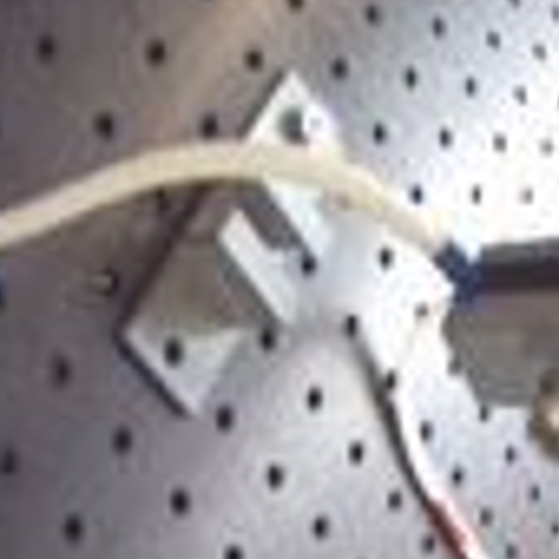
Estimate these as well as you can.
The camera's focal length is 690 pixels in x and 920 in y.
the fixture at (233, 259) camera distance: 18.9 centimetres.
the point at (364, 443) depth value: 24.7 centimetres.
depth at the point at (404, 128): 25.9 centimetres.
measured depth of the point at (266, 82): 22.7 centimetres.
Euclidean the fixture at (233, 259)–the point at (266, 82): 5.9 centimetres.
